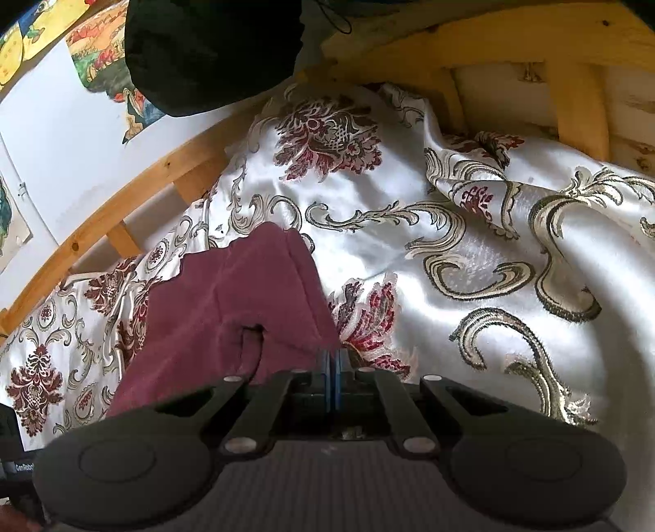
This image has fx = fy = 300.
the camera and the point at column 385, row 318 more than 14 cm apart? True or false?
True.
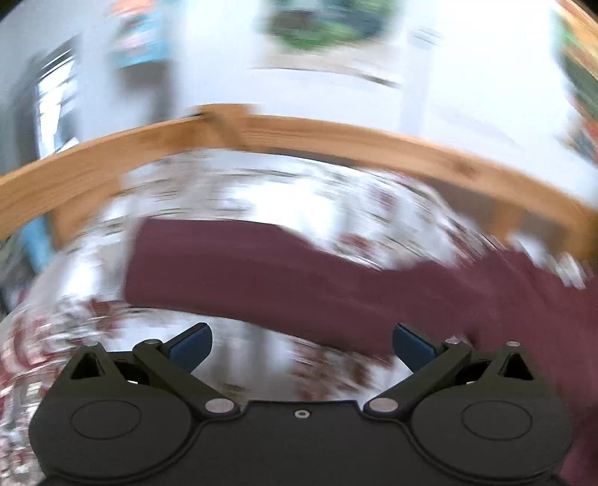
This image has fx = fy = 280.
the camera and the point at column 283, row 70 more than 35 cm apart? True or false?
True.
